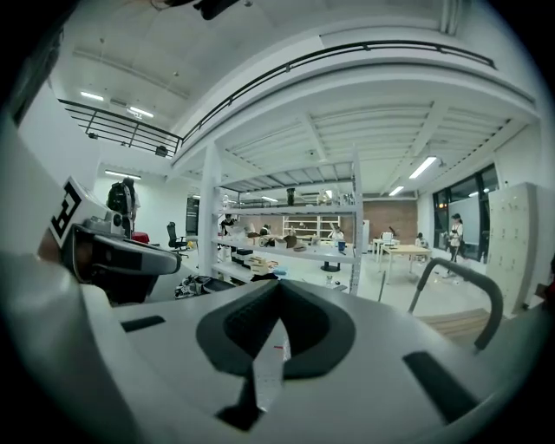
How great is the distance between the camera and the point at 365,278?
8.629 feet

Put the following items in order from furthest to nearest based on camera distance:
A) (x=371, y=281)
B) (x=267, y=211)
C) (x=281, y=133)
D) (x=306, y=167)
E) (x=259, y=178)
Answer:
(x=371, y=281) > (x=281, y=133) > (x=259, y=178) > (x=267, y=211) > (x=306, y=167)

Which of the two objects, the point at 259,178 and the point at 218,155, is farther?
the point at 218,155

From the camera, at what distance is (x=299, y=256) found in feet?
3.843

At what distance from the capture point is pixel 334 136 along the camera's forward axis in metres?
2.111

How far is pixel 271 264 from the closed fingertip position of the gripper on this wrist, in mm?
1933

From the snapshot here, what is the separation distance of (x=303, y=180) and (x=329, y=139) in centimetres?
129.9

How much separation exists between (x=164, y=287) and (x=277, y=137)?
3.201m

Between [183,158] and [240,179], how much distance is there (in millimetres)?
2414

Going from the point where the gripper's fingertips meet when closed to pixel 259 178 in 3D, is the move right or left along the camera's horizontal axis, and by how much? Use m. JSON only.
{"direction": "left", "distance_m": 0.235}

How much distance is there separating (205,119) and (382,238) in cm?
646.4

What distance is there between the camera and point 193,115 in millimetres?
3684

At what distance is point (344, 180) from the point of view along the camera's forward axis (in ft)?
4.972

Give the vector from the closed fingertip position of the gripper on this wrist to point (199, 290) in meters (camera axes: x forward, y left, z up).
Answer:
(1.301, 1.028, -0.893)

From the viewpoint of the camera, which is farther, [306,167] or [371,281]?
[371,281]

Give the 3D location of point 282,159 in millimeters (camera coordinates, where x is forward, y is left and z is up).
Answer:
(3135, -83, 1490)

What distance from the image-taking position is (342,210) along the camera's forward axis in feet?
3.306

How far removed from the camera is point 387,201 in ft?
14.183

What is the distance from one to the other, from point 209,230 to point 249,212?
88.2cm

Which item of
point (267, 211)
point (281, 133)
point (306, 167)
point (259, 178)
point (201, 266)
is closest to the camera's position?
point (306, 167)

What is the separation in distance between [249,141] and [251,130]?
30.34 inches

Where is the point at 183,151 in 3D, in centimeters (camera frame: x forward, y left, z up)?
(255.7, 232.5, 162.3)

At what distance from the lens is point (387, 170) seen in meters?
2.959

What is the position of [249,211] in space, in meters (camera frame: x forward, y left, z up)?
(1.492, 0.345, 0.079)

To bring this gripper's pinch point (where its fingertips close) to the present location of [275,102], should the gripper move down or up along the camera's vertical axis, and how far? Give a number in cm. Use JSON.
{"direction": "up", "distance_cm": 145.7}

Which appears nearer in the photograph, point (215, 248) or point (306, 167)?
point (306, 167)

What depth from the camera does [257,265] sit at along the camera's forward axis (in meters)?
1.591
